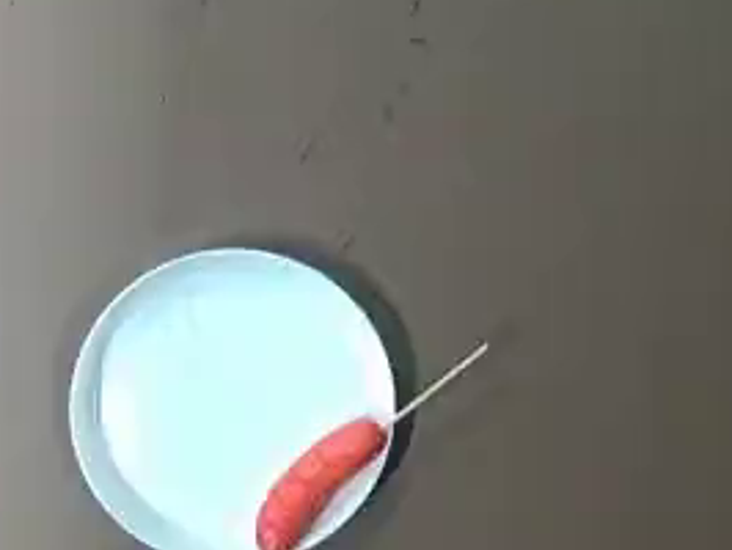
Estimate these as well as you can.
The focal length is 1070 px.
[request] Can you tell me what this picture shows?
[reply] A red sausage on a thin stick lies at the edge of a round, pale plate on a grey-brown surface.
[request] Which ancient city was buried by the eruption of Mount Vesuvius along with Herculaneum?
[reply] Pompeii
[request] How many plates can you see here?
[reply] There is one plate.
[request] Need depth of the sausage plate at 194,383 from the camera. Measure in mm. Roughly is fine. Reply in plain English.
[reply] The camera is 602 millimetres from the sausage plate at 194,383.
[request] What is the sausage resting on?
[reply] A round plate
